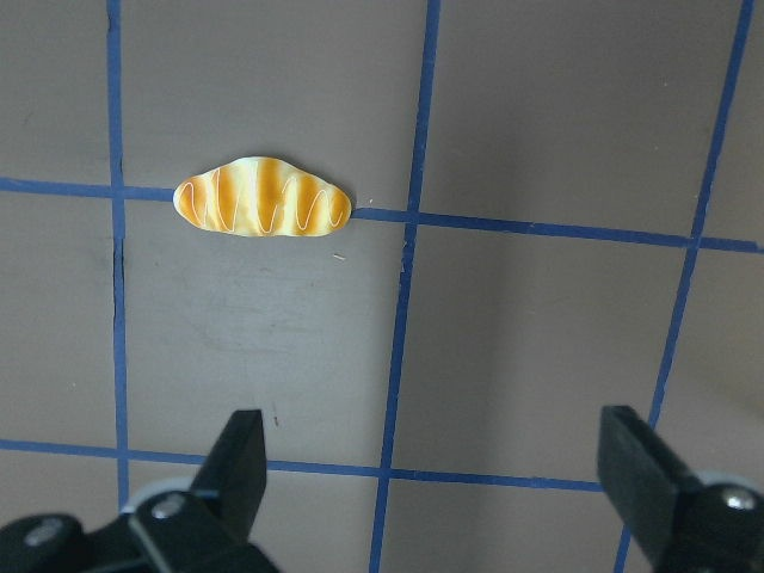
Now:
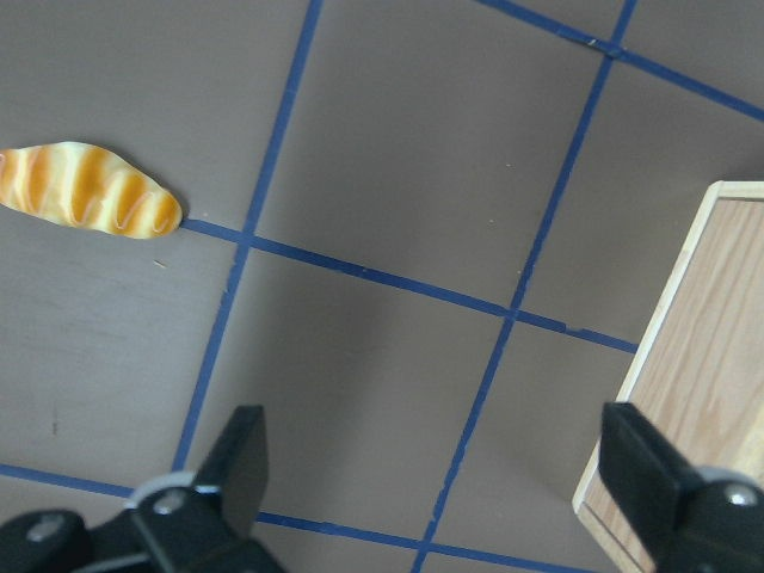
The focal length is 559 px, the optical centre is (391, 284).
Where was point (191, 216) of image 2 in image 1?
[358, 205]
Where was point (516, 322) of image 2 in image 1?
[700, 250]
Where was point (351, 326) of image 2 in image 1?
[527, 283]
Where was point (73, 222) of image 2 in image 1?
[262, 232]
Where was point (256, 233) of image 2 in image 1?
[420, 210]
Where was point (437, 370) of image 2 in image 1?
[622, 313]
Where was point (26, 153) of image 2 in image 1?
[210, 177]
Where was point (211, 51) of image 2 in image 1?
[351, 44]
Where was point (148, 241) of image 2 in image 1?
[325, 237]
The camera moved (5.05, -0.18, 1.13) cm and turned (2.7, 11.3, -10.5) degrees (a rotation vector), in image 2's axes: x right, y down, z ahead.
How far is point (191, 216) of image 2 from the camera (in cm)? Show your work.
Match in image 1: (358, 205)
Lens distortion: small
Corrected for the turn = (358, 205) rotated by (-2.7, -11.3, 10.5) degrees = (259, 215)
Parallax in x = 259 - 191 = 68 px
Pixels from centre = 259 - 391 = -132 px
Depth = (focal length * move right - pixels from centre * move ahead) / parallax = (559 * 5.05 - (-132) * 1.13) / 68 = (2822.95 - (-149.16)) / 68 = 2972.11 / 68 = 43.7 cm
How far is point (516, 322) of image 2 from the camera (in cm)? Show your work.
Match in image 1: (700, 250)
Lens distortion: small
Corrected for the turn = (700, 250) rotated by (-2.7, -11.3, 10.5) degrees = (568, 321)
Parallax in x = 568 - 516 = 52 px
Pixels from centre = 568 - 391 = 177 px
Depth = (focal length * move right - pixels from centre * move ahead) / parallax = (559 * 5.05 - 177 * 1.13) / 52 = (2822.95 - 200.01) / 52 = 2622.94 / 52 = 50.4 cm
